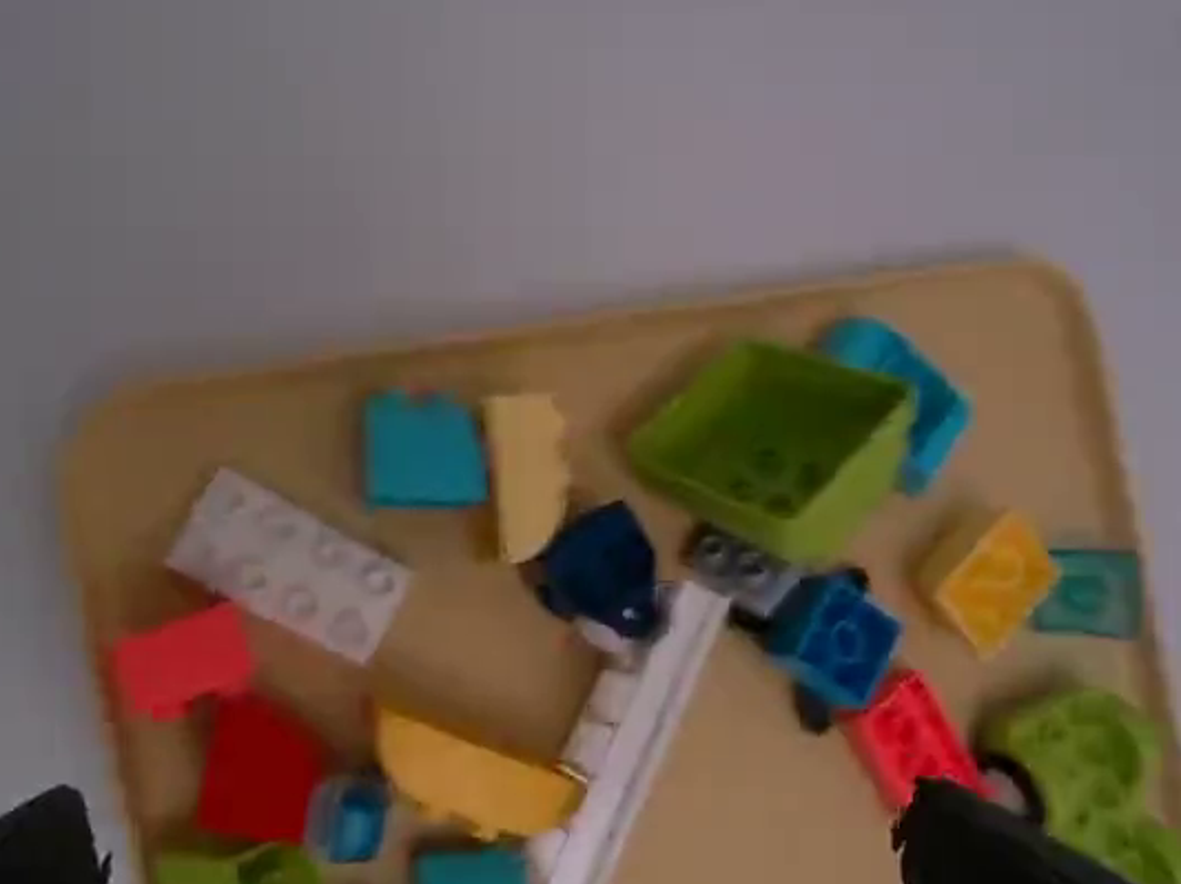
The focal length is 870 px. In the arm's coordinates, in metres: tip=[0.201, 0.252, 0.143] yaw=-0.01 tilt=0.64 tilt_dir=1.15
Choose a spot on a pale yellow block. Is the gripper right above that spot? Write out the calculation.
Pale yellow block: at (526, 473)
Where the gripper would land: (341, 701)
Offset right in the image ≈ 0.049 m
Offset up in the image ≈ 0.066 m
Image right, in the arm's axes = (cos(yaw), sin(yaw)) = (cos(-0.01), sin(-0.01)) = (1.000, -0.010)
Image up, in the arm's axes = (-sin(yaw), cos(yaw)) = (0.010, 1.000)
Move = offset right × image right + offset up × image up = 0.049 × (1.000, -0.010) + 0.066 × (0.010, 1.000) = (0.050, 0.066) m
New position = tip + move = (0.201, 0.252) + (0.050, 0.066) = (0.251, 0.318) m
Distance to move = √(0.050² + 0.066²) = 0.083 m
Lined up (within 0.02 m)? 0.083 ≥ 0.02, so no
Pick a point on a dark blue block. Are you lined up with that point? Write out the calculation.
Dark blue block: at (603, 572)
Where the gripper would land: (341, 701)
Offset right in the image ≈ 0.073 m
Offset up in the image ≈ 0.038 m
Image right, in the arm's axes = (cos(yaw), sin(yaw)) = (cos(-0.01), sin(-0.01)) = (1.000, -0.010)
Image up, in the arm's axes = (-sin(yaw), cos(yaw)) = (0.010, 1.000)
Move = offset right × image right + offset up × image up = 0.073 × (1.000, -0.010) + 0.038 × (0.010, 1.000) = (0.073, 0.037) m
New position = tip + move = (0.201, 0.252) + (0.073, 0.037) = (0.274, 0.289) m
Distance to move = √(0.073² + 0.037²) = 0.082 m
Lined up (within 0.02 m)? 0.082 ≥ 0.02, so no
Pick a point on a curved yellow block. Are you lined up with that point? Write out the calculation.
Curved yellow block: at (477, 778)
Where the gripper would land: (341, 701)
Offset right in the image ≈ 0.034 m
Offset up in the image ≈ -0.020 m
Image right, in the arm's axes = (cos(yaw), sin(yaw)) = (cos(-0.01), sin(-0.01)) = (1.000, -0.010)
Image up, in the arm's axes = (-sin(yaw), cos(yaw)) = (0.010, 1.000)
Move = offset right × image right + offset up × image up = 0.034 × (1.000, -0.010) + (-0.020) × (0.010, 1.000) = (0.034, -0.020) m
New position = tip + move = (0.201, 0.252) + (0.034, -0.020) = (0.235, 0.232) m
Distance to move = √(0.034² + (-0.020)²) = 0.039 m
Lined up (within 0.02 m)? 0.039 ≥ 0.02, so no
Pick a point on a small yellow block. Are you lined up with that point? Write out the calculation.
Small yellow block: at (989, 579)
Where the gripper would land: (341, 701)
Offset right in the image ≈ 0.226 m
Offset up in the image ≈ 0.036 m
Image right, in the arm's axes = (cos(yaw), sin(yaw)) = (cos(-0.01), sin(-0.01)) = (1.000, -0.010)
Image up, in the arm's axes = (-sin(yaw), cos(yaw)) = (0.010, 1.000)
Move = offset right × image right + offset up × image up = 0.226 × (1.000, -0.010) + 0.036 × (0.010, 1.000) = (0.226, 0.034) m
New position = tip + move = (0.201, 0.252) + (0.226, 0.034) = (0.427, 0.286) m
Distance to move = √(0.226² + 0.034²) = 0.229 m
Lined up (within 0.02 m)? 0.229 ≥ 0.02, so no
